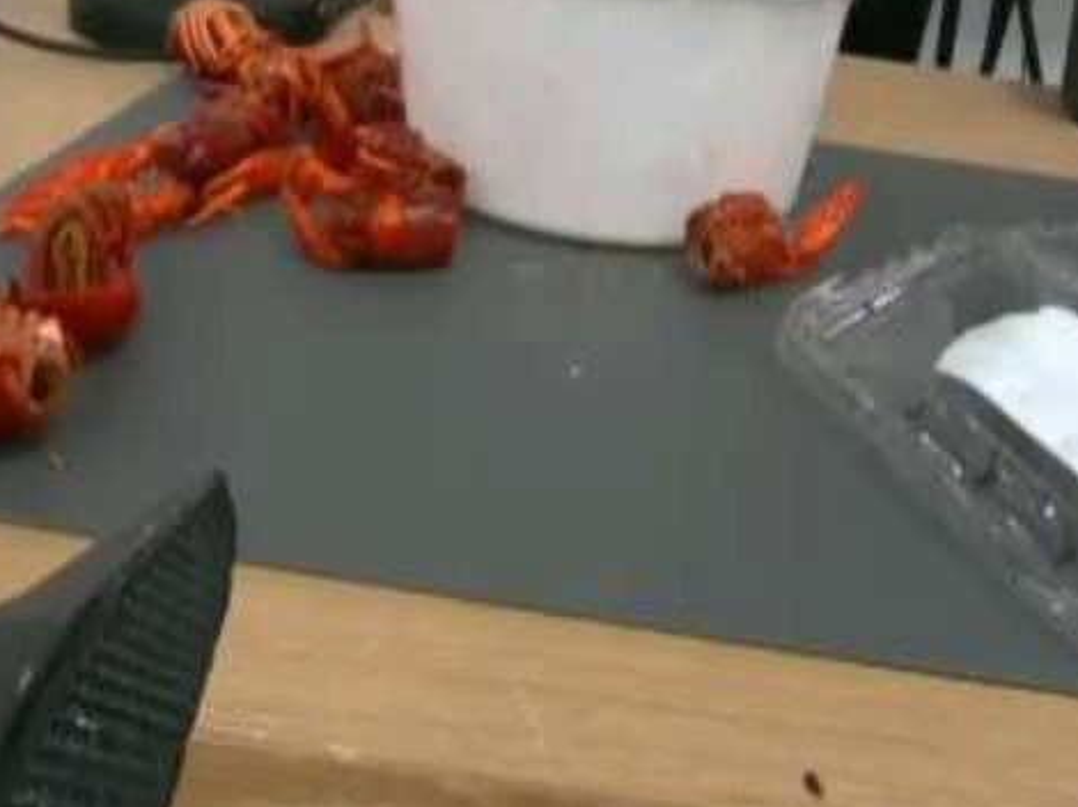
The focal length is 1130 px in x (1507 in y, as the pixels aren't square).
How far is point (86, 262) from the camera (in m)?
0.360
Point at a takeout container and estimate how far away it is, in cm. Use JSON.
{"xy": [618, 53], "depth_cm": 42.8}
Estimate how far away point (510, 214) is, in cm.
46.8
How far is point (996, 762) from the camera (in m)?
0.252
